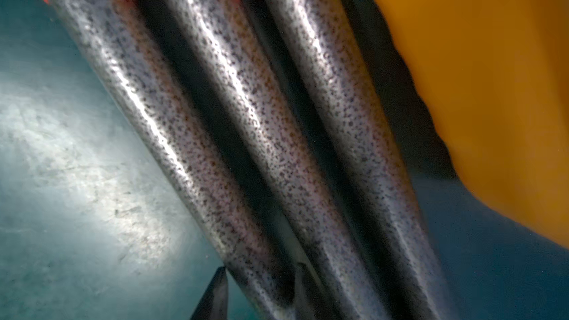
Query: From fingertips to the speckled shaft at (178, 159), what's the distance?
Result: 0.06 m.
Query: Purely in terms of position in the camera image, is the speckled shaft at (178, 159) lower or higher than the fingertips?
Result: Higher.
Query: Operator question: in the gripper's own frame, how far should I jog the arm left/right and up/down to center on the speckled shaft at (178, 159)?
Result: Left by 0.03 m, up by 0.05 m.
